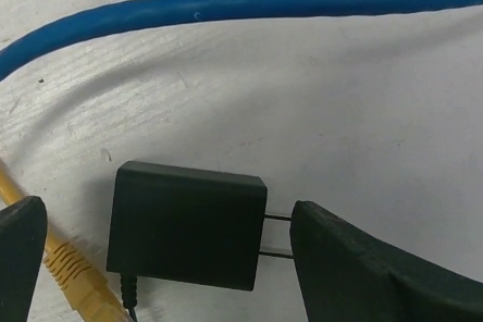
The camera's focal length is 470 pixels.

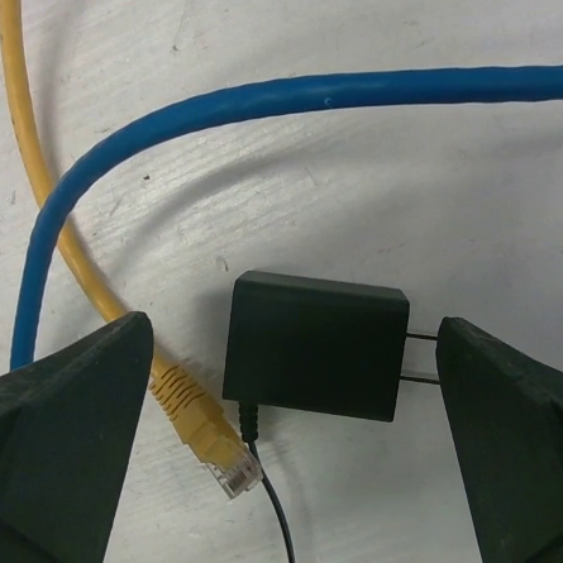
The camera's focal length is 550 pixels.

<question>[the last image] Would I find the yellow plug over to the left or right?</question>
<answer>left</answer>
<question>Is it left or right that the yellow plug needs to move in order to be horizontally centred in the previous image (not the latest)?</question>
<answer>right</answer>
